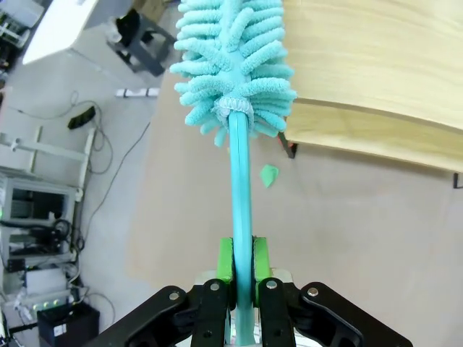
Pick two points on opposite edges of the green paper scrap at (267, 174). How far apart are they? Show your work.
Actual size ≈ 4.3 cm
Edges: (263, 182), (274, 166)
Apparent size = sqrt((274 - 263)^2 + (182 - 166)^2) = 19 px
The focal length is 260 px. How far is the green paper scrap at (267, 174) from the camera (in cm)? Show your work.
Distance = focal length * actual size / apparent size = 260 * 4.3 / 19 = 58.8 cm
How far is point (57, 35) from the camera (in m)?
0.969
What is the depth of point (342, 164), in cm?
53.6
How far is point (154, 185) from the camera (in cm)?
66.7
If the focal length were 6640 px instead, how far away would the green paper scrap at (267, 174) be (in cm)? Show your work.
Distance = focal length * actual size / apparent size = 6640 * 4.3 / 19 = 1502.7 cm
